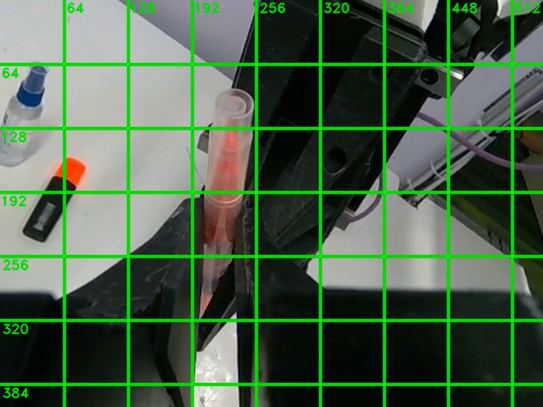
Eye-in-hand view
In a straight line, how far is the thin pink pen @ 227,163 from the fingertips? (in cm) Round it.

3 cm.

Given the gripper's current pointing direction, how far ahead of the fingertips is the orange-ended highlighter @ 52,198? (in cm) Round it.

21 cm.

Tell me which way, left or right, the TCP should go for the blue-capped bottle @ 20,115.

Left.

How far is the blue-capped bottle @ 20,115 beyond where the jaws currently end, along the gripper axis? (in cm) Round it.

25 cm.

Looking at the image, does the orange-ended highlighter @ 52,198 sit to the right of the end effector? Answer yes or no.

No.

